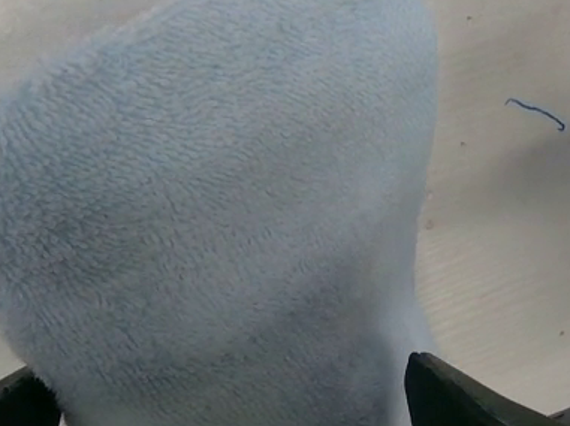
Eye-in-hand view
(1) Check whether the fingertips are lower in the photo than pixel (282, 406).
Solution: No.
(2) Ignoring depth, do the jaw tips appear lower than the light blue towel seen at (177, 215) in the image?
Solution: Yes.
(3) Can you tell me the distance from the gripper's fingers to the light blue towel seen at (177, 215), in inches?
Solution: The gap is 1.7 in.
